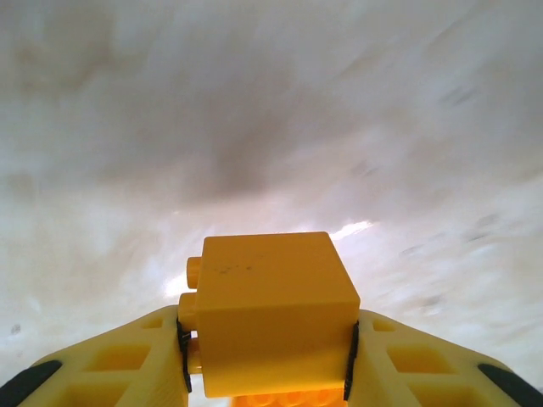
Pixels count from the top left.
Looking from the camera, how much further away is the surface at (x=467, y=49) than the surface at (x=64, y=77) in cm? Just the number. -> 2.1
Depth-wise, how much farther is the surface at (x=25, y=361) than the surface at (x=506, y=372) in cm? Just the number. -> 10.0
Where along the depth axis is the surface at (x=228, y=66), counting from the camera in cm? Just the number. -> 13.3
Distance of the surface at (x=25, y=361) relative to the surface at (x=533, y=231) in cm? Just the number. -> 27.4
